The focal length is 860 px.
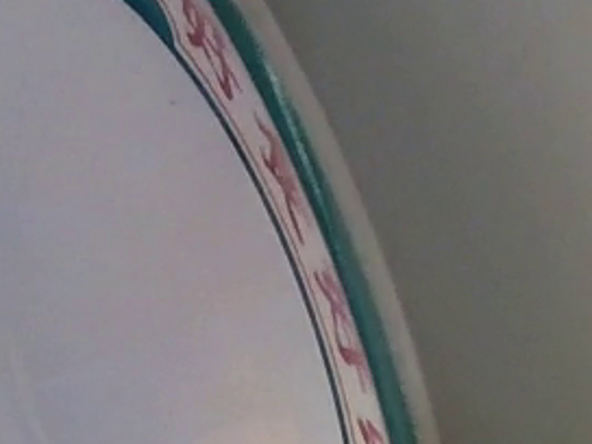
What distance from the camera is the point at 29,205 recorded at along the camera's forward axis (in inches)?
6.05

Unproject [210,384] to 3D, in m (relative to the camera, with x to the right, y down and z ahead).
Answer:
(-0.012, 0.024, 0.127)

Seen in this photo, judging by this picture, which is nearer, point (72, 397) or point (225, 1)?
point (225, 1)

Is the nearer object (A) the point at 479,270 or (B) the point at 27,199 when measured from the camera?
(A) the point at 479,270

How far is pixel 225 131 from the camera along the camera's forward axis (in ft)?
0.361

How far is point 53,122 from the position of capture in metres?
0.141

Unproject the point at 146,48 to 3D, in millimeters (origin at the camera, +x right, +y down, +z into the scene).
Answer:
(-19, -22, 117)

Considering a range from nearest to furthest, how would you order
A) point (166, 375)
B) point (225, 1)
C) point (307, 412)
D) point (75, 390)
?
point (225, 1) < point (307, 412) < point (166, 375) < point (75, 390)

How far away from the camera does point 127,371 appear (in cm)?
14.5

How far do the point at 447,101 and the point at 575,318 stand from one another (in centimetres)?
2.7

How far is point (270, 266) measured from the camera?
11.0 centimetres

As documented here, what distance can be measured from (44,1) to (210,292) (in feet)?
0.157

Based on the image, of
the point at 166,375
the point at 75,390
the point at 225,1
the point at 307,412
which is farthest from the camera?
the point at 75,390

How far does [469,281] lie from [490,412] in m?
0.016

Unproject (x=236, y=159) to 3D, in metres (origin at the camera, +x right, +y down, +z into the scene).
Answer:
(-0.007, -0.007, 0.110)

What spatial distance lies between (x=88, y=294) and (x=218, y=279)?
0.037 meters

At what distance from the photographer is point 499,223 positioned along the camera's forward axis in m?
0.090

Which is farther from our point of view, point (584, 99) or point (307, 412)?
point (307, 412)

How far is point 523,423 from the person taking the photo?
92 mm

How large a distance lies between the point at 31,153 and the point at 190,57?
50mm

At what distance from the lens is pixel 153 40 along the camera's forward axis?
116mm

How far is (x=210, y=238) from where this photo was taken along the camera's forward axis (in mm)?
118
